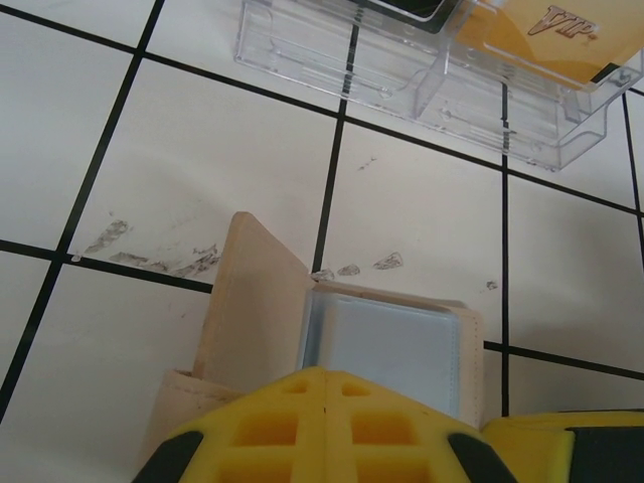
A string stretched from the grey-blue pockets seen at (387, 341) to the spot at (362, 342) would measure 1.1 cm.
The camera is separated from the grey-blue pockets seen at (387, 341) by 16.0 cm.
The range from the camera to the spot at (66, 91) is 16.7 cm.
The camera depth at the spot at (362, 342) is 15.6 cm.
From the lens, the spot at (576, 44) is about 20.1 cm away.
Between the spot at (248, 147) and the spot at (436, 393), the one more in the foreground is the spot at (436, 393).
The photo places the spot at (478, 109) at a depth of 23.3 cm.
